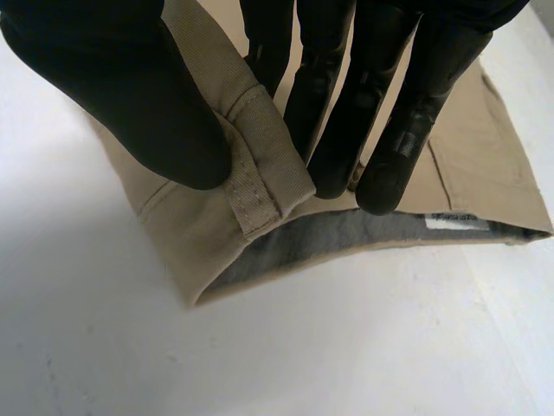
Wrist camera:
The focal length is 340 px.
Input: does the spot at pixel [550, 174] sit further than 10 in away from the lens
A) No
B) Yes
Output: B) Yes
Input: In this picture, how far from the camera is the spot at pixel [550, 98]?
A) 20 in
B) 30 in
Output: A) 20 in
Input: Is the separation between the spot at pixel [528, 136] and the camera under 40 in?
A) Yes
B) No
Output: A) Yes
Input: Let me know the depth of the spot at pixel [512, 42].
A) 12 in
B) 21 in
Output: B) 21 in
